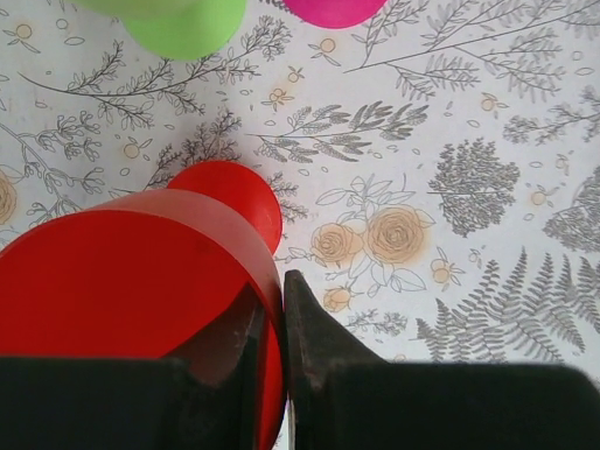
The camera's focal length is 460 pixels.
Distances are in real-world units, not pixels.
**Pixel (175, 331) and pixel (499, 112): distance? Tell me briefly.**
Looks like 23.9 centimetres.

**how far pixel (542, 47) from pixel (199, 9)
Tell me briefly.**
Approximately 21.0 centimetres.

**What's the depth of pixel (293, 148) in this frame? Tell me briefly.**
Roughly 28.2 centimetres from the viewpoint.

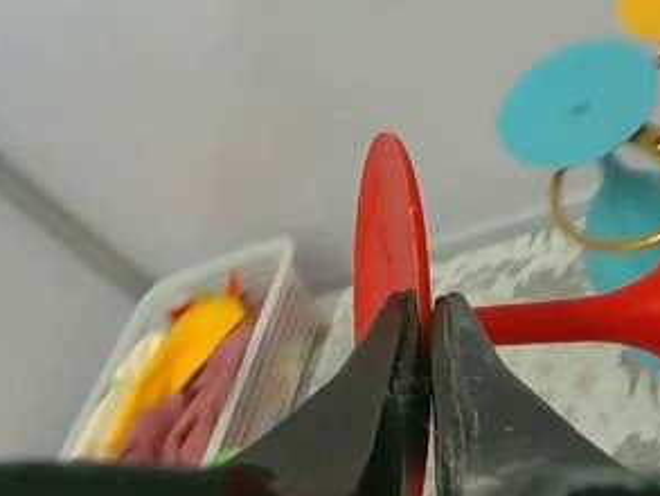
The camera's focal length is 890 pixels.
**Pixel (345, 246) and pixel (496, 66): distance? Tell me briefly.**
Looks like 33.7 centimetres.

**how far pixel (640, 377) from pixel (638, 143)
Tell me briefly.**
Approximately 38.7 centimetres.

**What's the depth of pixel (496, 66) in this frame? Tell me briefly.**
Roughly 78.9 centimetres from the viewpoint.

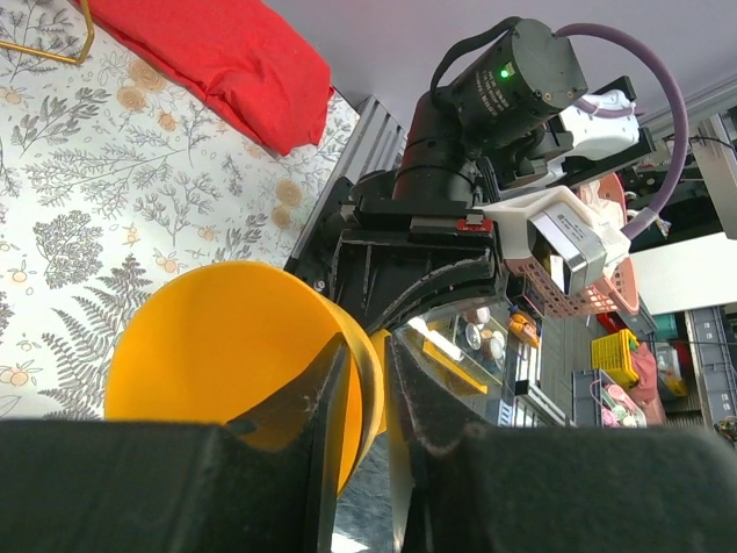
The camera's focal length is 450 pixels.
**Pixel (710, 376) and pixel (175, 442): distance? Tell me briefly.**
Looks like 377.8 centimetres.

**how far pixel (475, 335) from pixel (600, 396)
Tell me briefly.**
Approximately 267.2 centimetres.

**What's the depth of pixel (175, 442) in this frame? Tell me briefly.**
Roughly 3.3 centimetres from the viewpoint.

